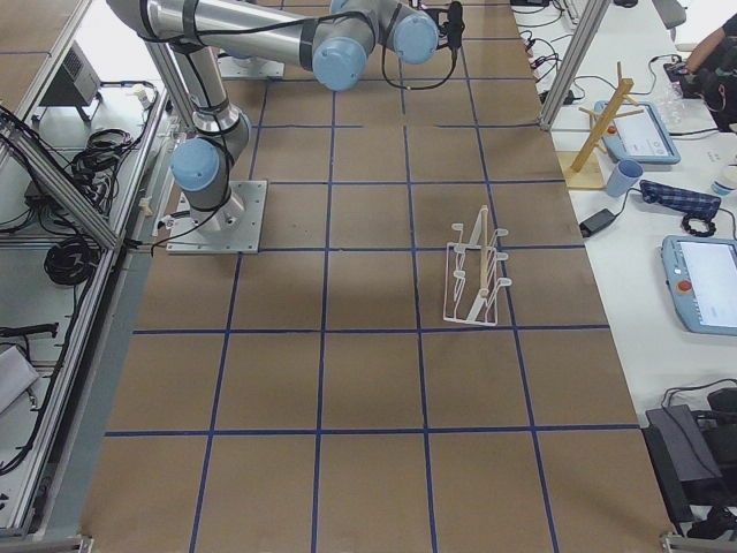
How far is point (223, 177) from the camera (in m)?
1.09
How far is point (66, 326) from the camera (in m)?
1.77
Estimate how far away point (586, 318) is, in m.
1.07
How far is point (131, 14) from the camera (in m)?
0.69
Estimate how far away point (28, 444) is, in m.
1.55
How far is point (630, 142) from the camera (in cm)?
144.0
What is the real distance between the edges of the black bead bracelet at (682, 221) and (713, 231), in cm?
9.0
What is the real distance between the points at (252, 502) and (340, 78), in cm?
83.2
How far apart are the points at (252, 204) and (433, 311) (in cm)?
60.6
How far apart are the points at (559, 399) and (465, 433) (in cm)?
23.4
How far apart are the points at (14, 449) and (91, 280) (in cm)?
69.2
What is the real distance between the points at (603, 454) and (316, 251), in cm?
83.4
